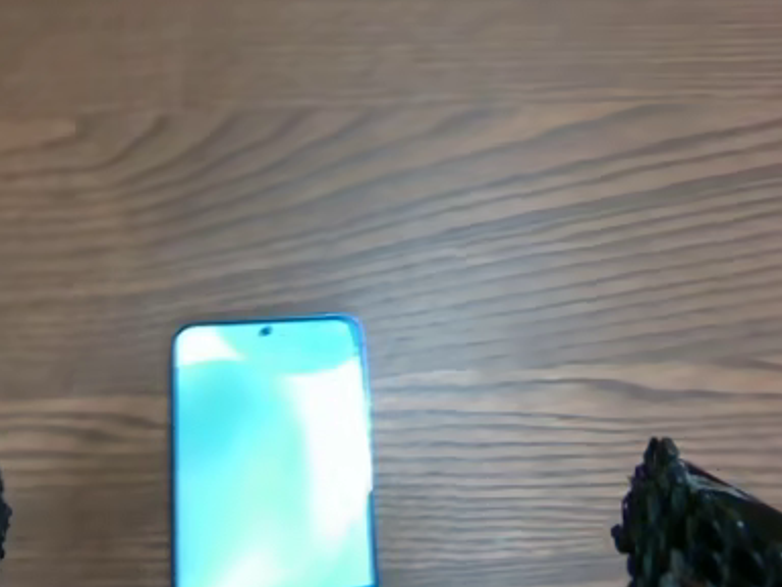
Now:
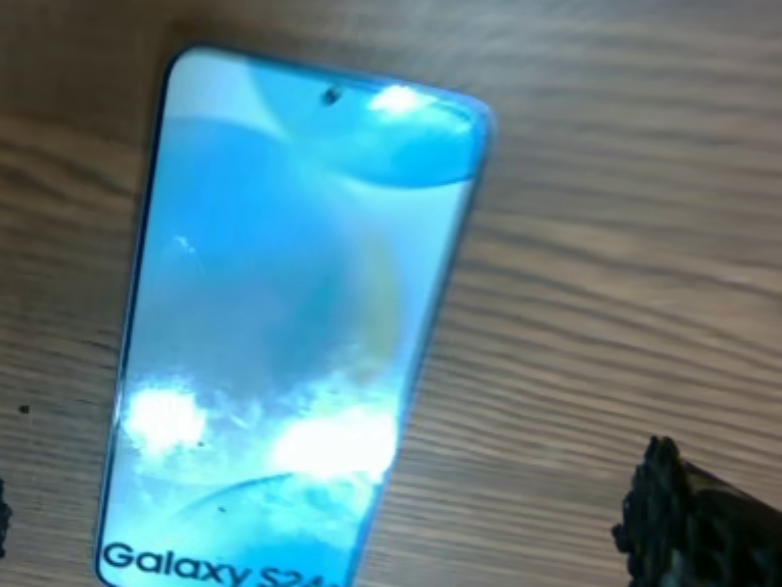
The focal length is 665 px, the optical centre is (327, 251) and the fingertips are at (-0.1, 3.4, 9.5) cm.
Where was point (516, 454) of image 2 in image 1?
[474, 553]
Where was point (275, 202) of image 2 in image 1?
[249, 402]
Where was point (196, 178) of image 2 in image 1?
[200, 399]
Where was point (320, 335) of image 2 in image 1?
[298, 485]
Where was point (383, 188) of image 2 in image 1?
[310, 375]
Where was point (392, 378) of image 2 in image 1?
[355, 504]
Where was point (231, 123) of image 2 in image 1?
[213, 361]
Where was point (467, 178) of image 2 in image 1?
[356, 354]
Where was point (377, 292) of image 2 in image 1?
[327, 443]
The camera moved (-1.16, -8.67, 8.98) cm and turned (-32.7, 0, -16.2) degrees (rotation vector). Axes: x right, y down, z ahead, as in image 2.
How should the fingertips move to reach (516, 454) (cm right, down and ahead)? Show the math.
Match in image 1: (474, 553)
Lens distortion: small
Without the rotation = (474, 553) rotated by (32.7, 0, 16.2) degrees = (430, 185)
Shift in y = 185 − 454 = -269 px
Pixels from centre = 185 − 251 = -66 px
Depth = (focal length × move down − pixels from centre × move ahead) / shift = (665 × (-8.67) − (-66) × 8.98) / (-269) = (-5765.55 − (-592.68)) / (-269) = -5172.87 / (-269) = 19.2 cm
Right of the camera = (x − centre x) × depth / focal length = (516 − 327) × 19.2 / 665 = 5.5 cm
Down from the camera = (y − centre y) × depth / focal length = (454 − 251) × 19.2 / 665 = 5.9 cm
Offset = (right, down, depth) − fingertips = (5.5, 5.9, 19.2) − (-0.1, 3.4, 9.5) = (5.6, 2.5, 9.7) cm
Between the fingers? no
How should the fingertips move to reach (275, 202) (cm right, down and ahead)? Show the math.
Match in image 1: (249, 402)
Lens distortion: small
Without the rotation = (249, 402) rotated by (32.7, 0, 16.2) degrees = (261, -15)
Shift in y = -15 − 202 = -217 px
Pixels from centre = -15 − 251 = -266 px
Depth = (focal length × move down − pixels from centre × move ahead) / shift = (665 × (-8.67) − (-266) × 8.98) / (-217) = (-5765.55 − (-2388.68)) / (-217) = -3376.87 / (-217) = 15.6 cm
Right of the camera = (x − centre x) × depth / focal length = (275 − 327) × 15.6 / 665 = -1.2 cm
Down from the camera = (y − centre y) × depth / focal length = (202 − 251) × 15.6 / 665 = -1.1 cm
Offset = (right, down, depth) − fingertips = (-1.2, -1.1, 15.6) − (-0.1, 3.4, 9.5) = (-1.1, -4.5, 6.1) cm
Between the fingers? no
